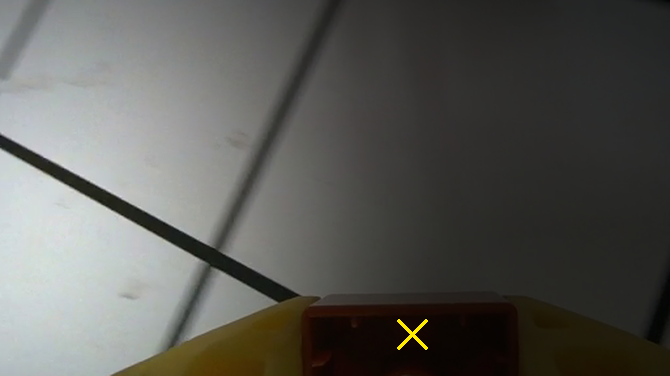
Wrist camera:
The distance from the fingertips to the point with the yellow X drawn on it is 1.8 centimeters.
